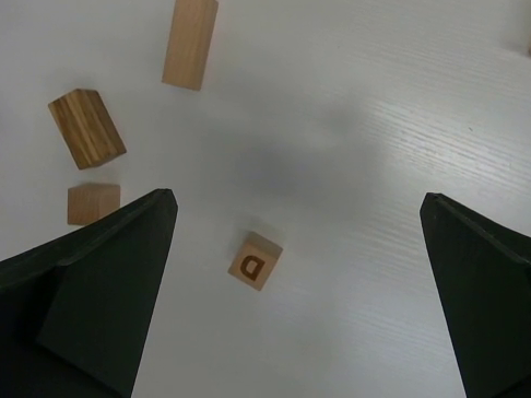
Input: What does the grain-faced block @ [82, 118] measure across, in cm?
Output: 3.9
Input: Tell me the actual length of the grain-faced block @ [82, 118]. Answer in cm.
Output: 6.2
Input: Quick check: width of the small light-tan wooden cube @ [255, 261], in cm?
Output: 3.0
